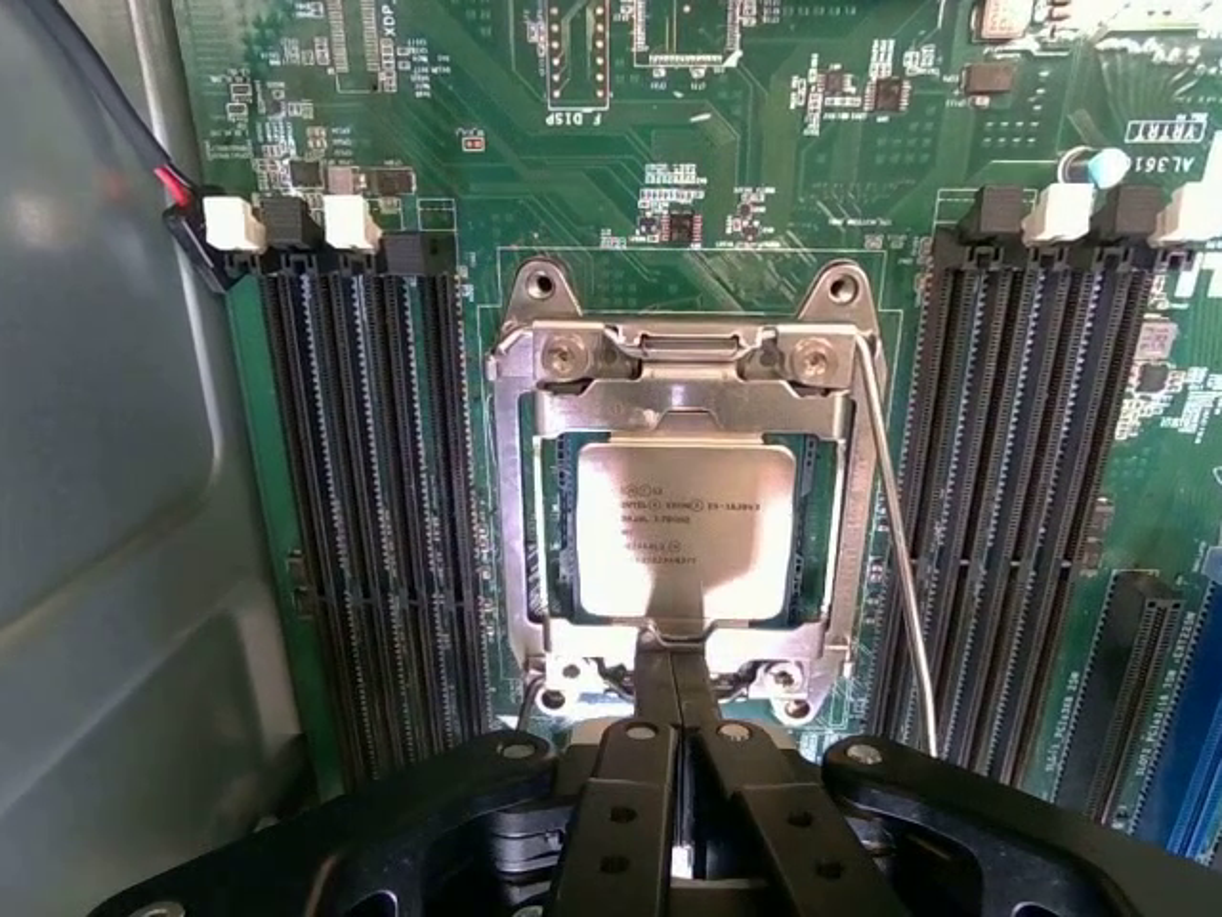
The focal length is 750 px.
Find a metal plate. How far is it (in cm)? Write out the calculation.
Position in the image: (684, 520)
Endpoints: (577, 530), (791, 530)
Size in pixels = 791 − 577 = 214 px
True size ≈ 4.3 cm
Distance = focal length × true size / size in pixels = 750 × 4.3 / 214 = 15.1 cm
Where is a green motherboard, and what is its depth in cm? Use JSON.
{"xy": [694, 151], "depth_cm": 13.2}
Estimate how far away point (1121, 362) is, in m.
0.136
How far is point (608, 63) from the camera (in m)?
0.128
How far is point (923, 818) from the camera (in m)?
0.090
